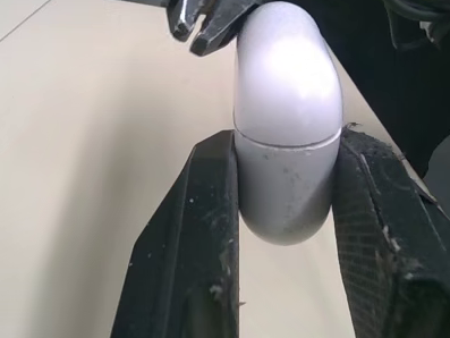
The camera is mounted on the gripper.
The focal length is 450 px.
Measure the width of the case from the image.
-> 20 millimetres
Depth to the case, please.
A. 77 millimetres
B. 53 millimetres
-> A. 77 millimetres
Along whichever side is longest, how long is the case?
A. 49 millimetres
B. 106 millimetres
C. 226 millimetres
-> A. 49 millimetres
